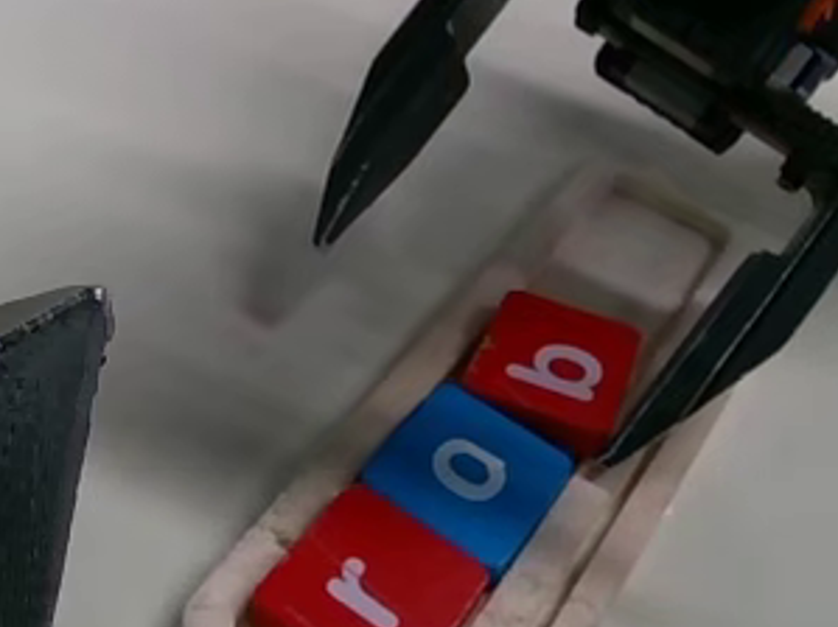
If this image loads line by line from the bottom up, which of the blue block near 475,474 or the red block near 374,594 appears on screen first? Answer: The red block.
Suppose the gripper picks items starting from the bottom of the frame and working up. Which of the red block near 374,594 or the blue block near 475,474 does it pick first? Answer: The red block.
